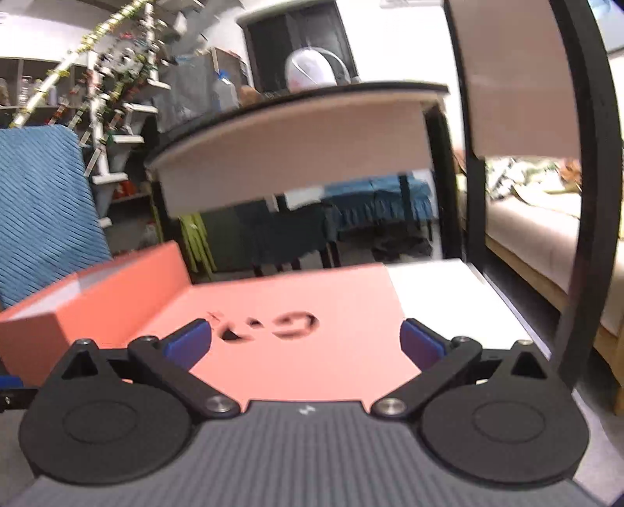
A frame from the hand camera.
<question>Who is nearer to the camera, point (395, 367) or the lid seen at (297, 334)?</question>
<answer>Point (395, 367)</answer>
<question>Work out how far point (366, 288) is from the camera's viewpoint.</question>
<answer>Approx. 35.9 cm</answer>
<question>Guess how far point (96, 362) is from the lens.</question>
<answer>Approx. 6.4 cm</answer>
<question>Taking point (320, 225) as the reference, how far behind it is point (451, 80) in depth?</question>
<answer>Approx. 59.3 cm</answer>
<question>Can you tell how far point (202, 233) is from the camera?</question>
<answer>Approx. 195.6 cm</answer>
